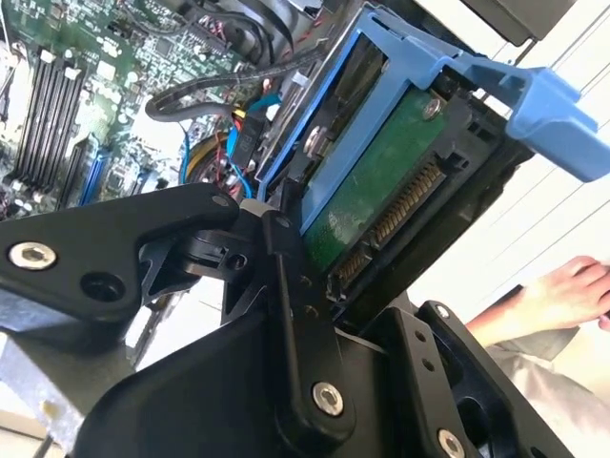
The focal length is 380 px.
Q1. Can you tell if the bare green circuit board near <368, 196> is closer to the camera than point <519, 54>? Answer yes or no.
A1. Yes

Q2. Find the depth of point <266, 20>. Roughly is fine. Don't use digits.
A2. Thirty-one centimetres

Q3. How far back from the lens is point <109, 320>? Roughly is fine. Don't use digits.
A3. Six centimetres

